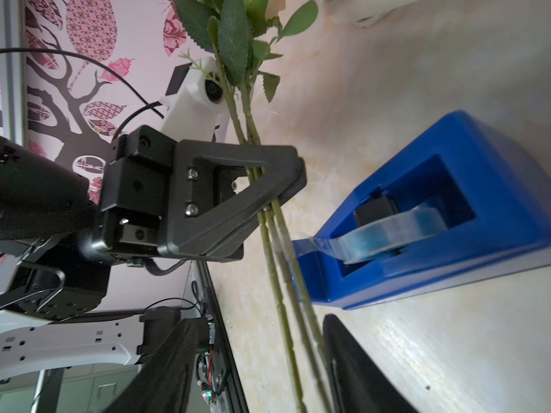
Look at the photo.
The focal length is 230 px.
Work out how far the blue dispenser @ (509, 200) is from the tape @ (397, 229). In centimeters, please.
The distance is about 3.8 cm.
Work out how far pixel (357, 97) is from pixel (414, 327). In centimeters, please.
The distance is about 19.5 cm.
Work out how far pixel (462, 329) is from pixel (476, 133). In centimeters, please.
The distance is about 11.4 cm.
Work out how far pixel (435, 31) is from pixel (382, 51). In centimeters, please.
The distance is about 4.6 cm.
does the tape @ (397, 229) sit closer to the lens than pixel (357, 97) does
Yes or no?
yes
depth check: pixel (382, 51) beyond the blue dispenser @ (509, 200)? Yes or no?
yes
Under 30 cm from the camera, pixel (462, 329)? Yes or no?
yes
